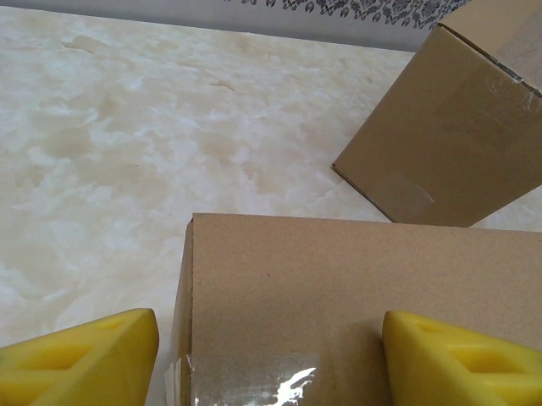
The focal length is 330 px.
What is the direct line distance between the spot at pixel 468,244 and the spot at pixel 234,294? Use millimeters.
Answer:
approx. 88mm
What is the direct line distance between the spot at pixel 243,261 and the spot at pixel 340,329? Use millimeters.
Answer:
approx. 32mm
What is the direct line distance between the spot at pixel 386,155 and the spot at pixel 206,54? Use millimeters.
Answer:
approx. 254mm
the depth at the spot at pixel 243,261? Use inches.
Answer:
approx. 3.7in
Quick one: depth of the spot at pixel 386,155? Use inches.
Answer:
approx. 12.0in
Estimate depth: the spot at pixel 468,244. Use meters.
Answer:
approx. 0.119m
